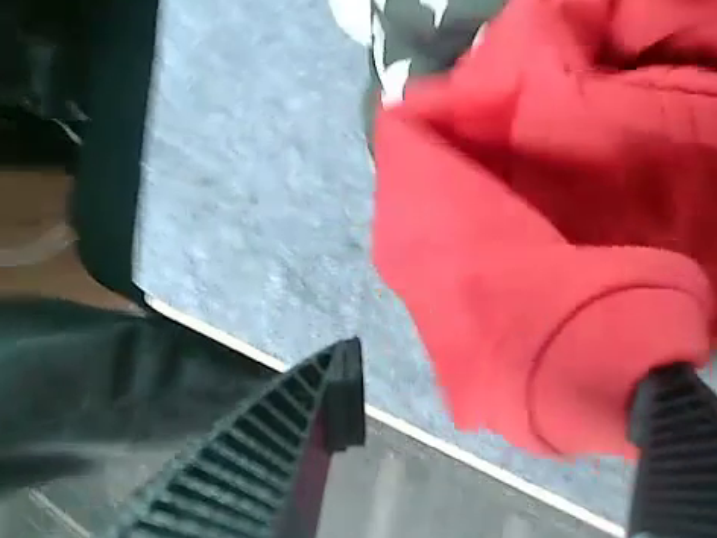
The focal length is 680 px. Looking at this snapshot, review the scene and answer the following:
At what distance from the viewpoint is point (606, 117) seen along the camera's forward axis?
0.570 feet

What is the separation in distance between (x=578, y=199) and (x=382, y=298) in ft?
0.557

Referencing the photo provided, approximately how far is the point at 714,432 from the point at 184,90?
36.4 cm

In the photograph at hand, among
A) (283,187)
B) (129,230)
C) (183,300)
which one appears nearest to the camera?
(283,187)

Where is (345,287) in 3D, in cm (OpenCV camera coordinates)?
(-0.7, 1.0, 35.1)

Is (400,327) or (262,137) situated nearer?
(400,327)

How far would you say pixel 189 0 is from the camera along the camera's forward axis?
1.287 ft

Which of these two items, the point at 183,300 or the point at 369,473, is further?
the point at 369,473

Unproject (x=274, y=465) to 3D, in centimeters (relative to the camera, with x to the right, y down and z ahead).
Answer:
(-1.2, 2.8, 9.9)

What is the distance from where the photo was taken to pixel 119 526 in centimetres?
8.7

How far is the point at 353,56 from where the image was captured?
334mm

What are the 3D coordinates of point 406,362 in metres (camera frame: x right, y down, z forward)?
(0.023, 0.045, 0.334)

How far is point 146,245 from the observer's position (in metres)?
0.437

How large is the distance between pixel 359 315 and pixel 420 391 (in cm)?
4.9

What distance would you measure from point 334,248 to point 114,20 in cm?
79.9

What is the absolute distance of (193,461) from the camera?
0.321 ft

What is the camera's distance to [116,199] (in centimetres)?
103.9

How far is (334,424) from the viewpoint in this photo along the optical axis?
0.120 m

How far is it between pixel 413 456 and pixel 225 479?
1095 millimetres

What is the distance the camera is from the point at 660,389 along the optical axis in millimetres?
108

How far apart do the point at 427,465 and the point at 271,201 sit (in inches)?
33.71

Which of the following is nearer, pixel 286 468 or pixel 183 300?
pixel 286 468

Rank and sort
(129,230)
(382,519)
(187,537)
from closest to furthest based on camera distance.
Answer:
(187,537), (129,230), (382,519)
